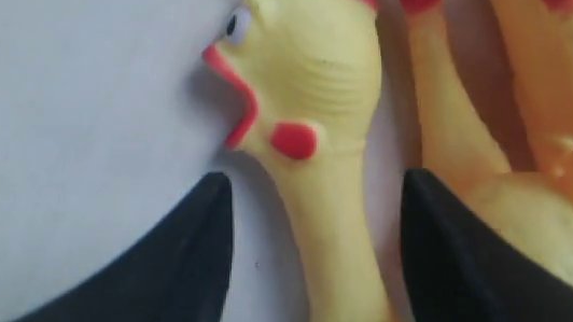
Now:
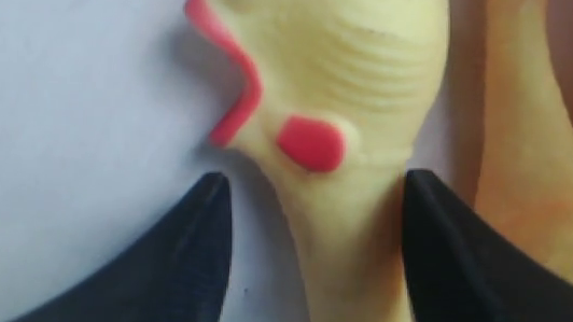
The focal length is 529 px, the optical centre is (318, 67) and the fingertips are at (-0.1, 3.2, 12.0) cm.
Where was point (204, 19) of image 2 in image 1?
[216, 63]
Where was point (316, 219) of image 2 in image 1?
[303, 195]
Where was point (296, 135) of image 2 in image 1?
[283, 135]
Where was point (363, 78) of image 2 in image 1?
[325, 93]
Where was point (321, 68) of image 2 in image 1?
[296, 89]
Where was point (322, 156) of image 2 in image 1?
[302, 148]
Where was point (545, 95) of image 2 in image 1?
[456, 97]
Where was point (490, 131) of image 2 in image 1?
[423, 125]
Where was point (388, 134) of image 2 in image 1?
[346, 130]
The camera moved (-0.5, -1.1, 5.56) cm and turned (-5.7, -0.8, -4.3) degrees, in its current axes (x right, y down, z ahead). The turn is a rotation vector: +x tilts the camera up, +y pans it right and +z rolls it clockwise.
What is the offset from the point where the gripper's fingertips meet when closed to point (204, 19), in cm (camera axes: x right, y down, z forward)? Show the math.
Same point in image 1: (216, 63)
Lens distortion: small
Without the rotation = (216, 63) rotated by (5.7, 0.8, 4.3) degrees = (226, 3)
Parallax in x = 226 - 204 = 22 px
Pixels from centre = 226 - 318 = -92 px
Depth = (focal length * move right - pixels from centre * move ahead) / parallax = (529 * (-0.5) - (-92) * 5.56) / 22 = (-264.5 - (-511.52)) / 22 = 247.02 / 22 = 11.2 cm
Right of the camera = (x - centre x) * depth / focal length = (204 - 318) * 11.2 / 529 = -2.4 cm
Down from the camera = (y - centre y) * depth / focal length = (19 - 67) * 11.2 / 529 = -1.0 cm
Offset = (right, down, depth) - fingertips = (-2.4, -1.0, 11.2) - (-0.1, 3.2, 12.0) = (-2.3, -4.2, -0.8) cm
Would the fingertips close on that exact spot? no
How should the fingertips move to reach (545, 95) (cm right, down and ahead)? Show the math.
Same point in image 1: (456, 97)
Lens distortion: small
Without the rotation = (456, 97) rotated by (5.7, 0.8, 4.3) degrees = (463, 55)
Parallax in x = 463 - 545 = -82 px
Pixels from centre = 463 - 318 = 145 px
Depth = (focal length * move right - pixels from centre * move ahead) / parallax = (529 * (-0.5) - 145 * 5.56) / (-82) = (-264.5 - 806.2) / (-82) = -1070.7 / (-82) = 13.1 cm
Right of the camera = (x - centre x) * depth / focal length = (545 - 318) * 13.1 / 529 = 5.6 cm
Down from the camera = (y - centre y) * depth / focal length = (95 - 67) * 13.1 / 529 = 0.7 cm
Offset = (right, down, depth) - fingertips = (5.6, 0.7, 13.1) - (-0.1, 3.2, 12.0) = (5.7, -2.5, 1.1) cm
Would the fingertips close on that exact spot? no
